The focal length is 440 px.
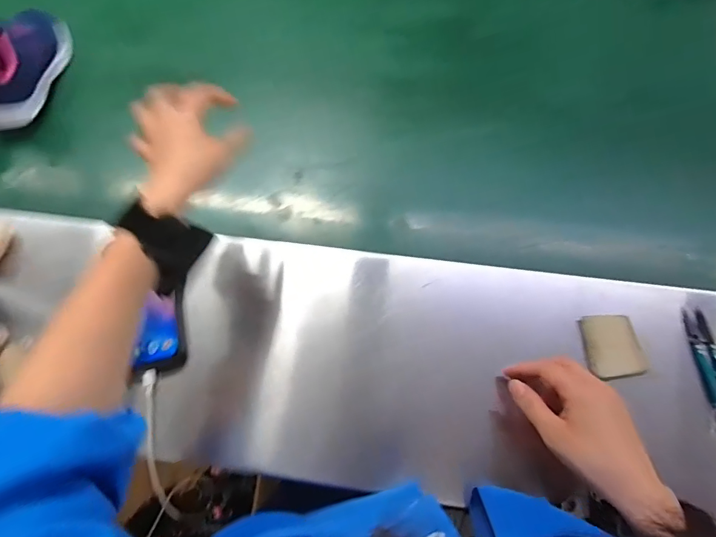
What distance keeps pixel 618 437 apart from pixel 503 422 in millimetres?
139

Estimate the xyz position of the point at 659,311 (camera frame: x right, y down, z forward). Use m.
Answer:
(0.317, 0.044, 0.485)

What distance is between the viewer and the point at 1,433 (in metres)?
0.246

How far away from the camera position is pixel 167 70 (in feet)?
2.216

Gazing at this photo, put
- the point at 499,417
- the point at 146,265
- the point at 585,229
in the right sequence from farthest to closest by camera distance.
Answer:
the point at 585,229, the point at 499,417, the point at 146,265

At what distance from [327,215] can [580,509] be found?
0.397 metres

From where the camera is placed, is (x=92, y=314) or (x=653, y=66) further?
(x=653, y=66)

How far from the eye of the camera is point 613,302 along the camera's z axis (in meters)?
0.501

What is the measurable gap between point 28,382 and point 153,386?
0.205 metres

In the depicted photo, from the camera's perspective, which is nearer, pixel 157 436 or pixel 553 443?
pixel 553 443

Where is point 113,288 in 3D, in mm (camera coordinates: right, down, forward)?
(-172, 13, 305)

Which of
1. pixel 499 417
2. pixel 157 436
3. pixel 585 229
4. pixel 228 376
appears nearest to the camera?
pixel 157 436

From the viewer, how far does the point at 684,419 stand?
455 mm

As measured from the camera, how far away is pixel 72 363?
27.8 cm

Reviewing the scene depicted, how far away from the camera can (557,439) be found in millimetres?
380

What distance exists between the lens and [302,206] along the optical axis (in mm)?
568

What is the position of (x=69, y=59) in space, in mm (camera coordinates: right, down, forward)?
(-438, -317, 638)

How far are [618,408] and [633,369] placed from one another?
0.095 m

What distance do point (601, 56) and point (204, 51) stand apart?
686mm

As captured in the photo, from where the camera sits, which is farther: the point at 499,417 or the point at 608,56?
the point at 608,56

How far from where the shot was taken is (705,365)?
1.510 feet

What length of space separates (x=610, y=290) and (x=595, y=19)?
51.2cm

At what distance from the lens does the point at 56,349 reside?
27.1 cm
